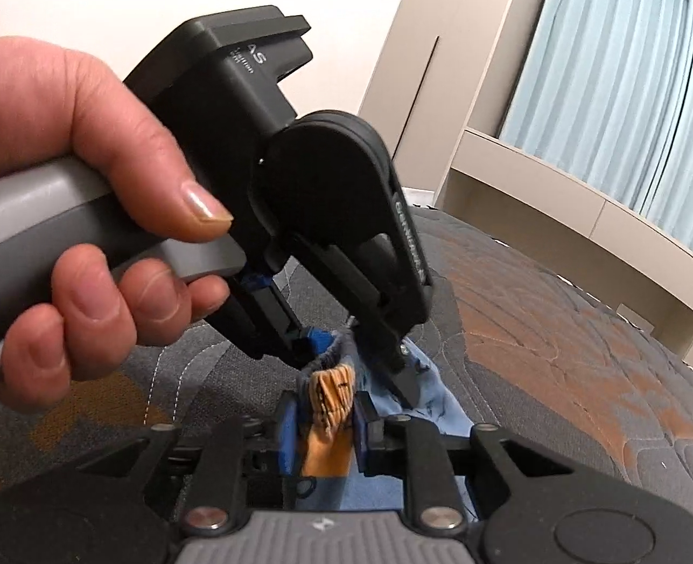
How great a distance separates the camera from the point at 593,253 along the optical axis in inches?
68.42

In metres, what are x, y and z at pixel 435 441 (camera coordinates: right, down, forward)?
(0.020, 0.036, 0.084)

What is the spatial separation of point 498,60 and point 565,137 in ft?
1.74

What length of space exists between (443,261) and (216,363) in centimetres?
50.4

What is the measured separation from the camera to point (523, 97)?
180.2 centimetres

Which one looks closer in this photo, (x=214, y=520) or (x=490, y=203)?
(x=214, y=520)

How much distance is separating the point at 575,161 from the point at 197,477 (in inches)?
85.04

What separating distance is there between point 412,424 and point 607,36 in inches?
94.22

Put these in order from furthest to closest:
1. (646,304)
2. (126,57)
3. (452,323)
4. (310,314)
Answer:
(646,304)
(126,57)
(452,323)
(310,314)

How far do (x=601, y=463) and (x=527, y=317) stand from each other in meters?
0.32

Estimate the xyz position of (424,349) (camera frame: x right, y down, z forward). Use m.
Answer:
(0.070, 0.060, 0.350)

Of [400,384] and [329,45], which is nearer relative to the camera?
[400,384]

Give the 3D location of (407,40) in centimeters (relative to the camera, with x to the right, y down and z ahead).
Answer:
(29.7, -114.2, 162.7)

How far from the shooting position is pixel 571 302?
0.82m

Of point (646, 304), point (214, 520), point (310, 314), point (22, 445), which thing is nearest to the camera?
point (214, 520)

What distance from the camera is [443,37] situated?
1543 mm

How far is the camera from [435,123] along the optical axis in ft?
5.40

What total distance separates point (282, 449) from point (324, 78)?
1.75 m

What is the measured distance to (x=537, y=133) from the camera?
181.2 cm

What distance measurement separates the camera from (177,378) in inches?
8.02

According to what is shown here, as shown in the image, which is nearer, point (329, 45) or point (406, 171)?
point (329, 45)

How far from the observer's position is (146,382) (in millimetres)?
191

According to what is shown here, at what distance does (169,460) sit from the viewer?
74mm
